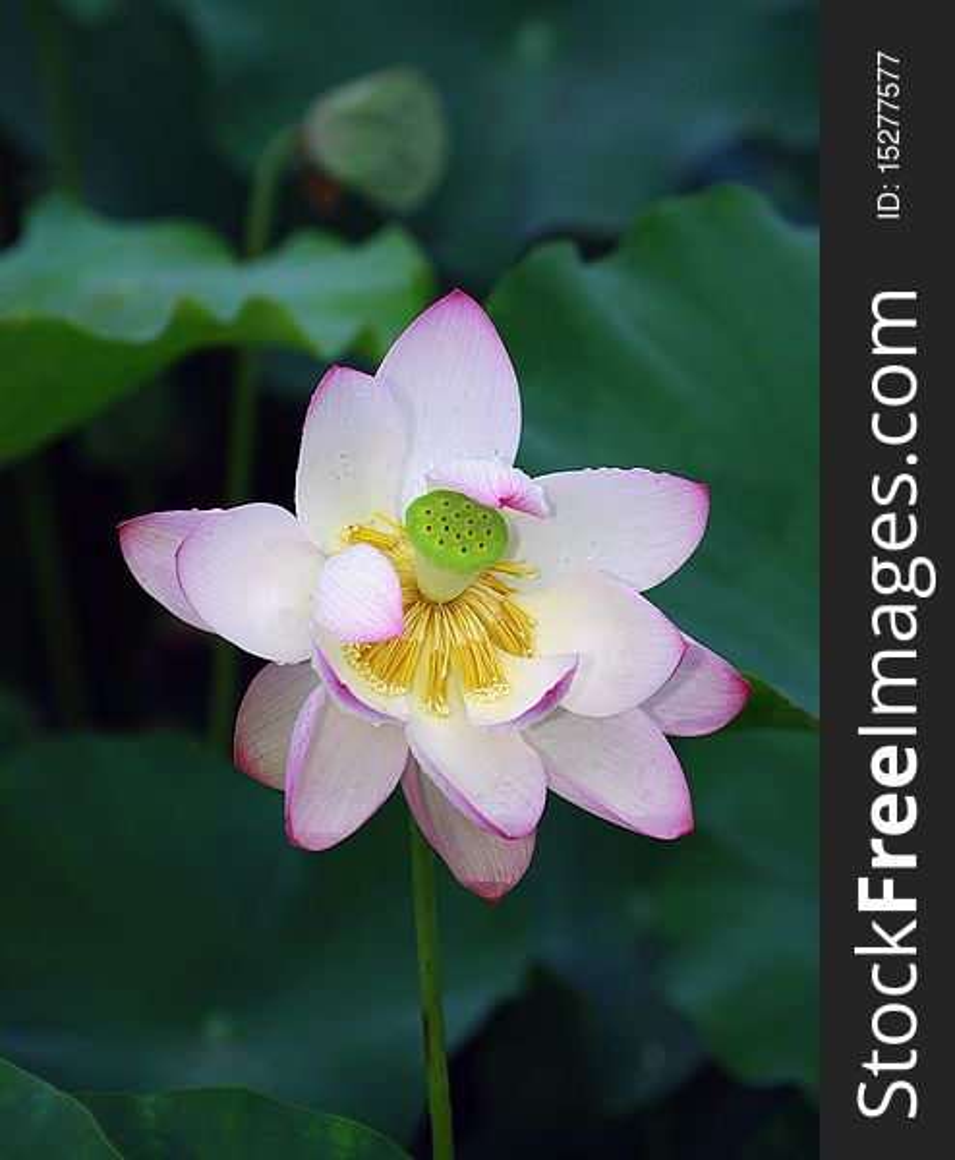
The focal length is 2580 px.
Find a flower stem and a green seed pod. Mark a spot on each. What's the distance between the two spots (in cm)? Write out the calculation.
Flower stem: pixel (244, 406), depth: about 144.8 cm
Green seed pod: pixel (381, 138), depth: about 144.8 cm
Gap in the image plane: about 17.0 cm
Depth gap = 144.8 - 144.8 = 0.0 cm
Total distance = sqrt(gap in the image plane^2 + depth gap^2) = sqrt(17.0^2 + 0.0^2) = 17.0 cm
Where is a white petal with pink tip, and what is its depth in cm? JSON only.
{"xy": [453, 389], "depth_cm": 79.9}
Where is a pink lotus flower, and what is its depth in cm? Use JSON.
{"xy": [451, 617], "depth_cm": 79.1}
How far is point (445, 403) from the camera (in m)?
0.801
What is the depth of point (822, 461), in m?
1.055
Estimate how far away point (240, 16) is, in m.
1.635
